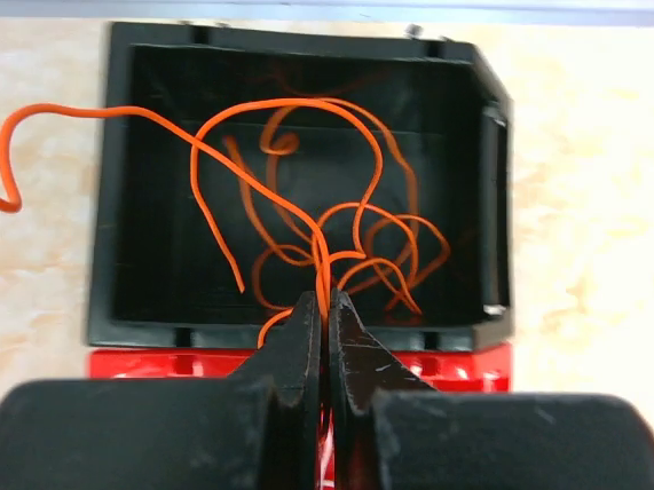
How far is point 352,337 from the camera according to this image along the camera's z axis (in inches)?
4.02

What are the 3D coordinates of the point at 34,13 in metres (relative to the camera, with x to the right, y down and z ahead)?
(-0.161, -0.128, 0.243)

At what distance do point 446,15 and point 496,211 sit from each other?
0.129m

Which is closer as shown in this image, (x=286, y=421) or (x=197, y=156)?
(x=286, y=421)

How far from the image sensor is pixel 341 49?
170 millimetres

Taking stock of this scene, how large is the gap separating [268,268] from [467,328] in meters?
0.111

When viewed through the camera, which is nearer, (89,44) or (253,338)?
(253,338)

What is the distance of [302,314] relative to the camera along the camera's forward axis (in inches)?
4.70

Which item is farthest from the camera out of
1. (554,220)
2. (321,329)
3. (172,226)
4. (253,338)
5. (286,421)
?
(554,220)

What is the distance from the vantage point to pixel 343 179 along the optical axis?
243 mm

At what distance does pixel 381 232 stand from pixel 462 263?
4.5 cm

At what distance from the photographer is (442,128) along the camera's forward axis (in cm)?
24.0

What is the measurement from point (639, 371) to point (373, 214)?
0.577 ft

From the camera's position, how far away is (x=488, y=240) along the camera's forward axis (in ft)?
0.679

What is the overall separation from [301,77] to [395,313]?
116 millimetres

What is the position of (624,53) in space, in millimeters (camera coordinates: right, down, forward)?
(178, -115, 265)

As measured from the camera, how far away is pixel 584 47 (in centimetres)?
26.4

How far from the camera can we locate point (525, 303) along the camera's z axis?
0.818 ft

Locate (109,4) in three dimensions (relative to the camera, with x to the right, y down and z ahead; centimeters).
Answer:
(-12.2, -13.5, 24.8)

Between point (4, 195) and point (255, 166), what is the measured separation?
0.437 ft

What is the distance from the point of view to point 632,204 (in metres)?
0.259

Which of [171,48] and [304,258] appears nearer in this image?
[171,48]

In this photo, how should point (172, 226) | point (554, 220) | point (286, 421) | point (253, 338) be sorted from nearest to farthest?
point (286, 421) → point (253, 338) → point (172, 226) → point (554, 220)
